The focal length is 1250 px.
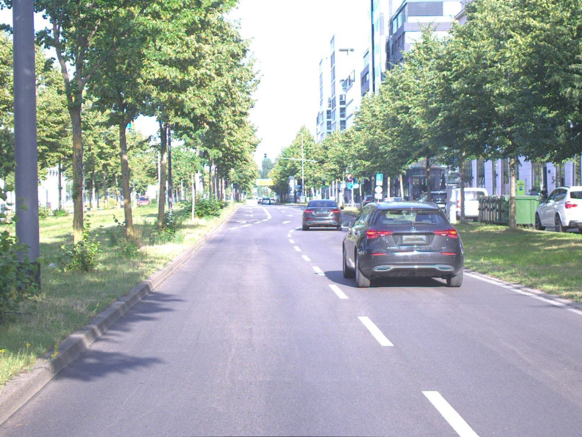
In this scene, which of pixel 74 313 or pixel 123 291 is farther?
pixel 123 291

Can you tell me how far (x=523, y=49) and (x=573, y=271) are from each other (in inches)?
333

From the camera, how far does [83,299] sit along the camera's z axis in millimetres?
16639

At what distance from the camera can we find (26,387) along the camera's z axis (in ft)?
30.5

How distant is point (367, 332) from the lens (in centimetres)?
1445

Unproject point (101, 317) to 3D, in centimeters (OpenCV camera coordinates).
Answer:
(-220, 113, 1440)

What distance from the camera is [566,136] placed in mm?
32542

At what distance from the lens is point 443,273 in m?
19.8

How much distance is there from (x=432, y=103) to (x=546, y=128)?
17.8m

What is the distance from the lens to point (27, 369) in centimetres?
988

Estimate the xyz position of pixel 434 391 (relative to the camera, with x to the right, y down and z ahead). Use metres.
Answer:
(1.16, 1.39, 10.11)

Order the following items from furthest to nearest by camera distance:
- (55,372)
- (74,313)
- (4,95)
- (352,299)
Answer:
1. (4,95)
2. (352,299)
3. (74,313)
4. (55,372)

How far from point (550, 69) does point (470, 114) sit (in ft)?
33.0

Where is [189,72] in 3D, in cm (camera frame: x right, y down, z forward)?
(-253, -361, 3107)

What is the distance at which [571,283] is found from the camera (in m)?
20.6

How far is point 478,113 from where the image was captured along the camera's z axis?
40.8 m

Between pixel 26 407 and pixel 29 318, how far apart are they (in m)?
4.10

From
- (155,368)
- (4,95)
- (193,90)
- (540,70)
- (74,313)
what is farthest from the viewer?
(4,95)

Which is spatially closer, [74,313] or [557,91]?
[74,313]

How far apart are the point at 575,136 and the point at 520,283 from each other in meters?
11.5

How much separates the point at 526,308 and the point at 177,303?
5.08 metres

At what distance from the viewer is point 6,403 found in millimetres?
8531

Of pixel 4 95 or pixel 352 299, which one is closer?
pixel 352 299
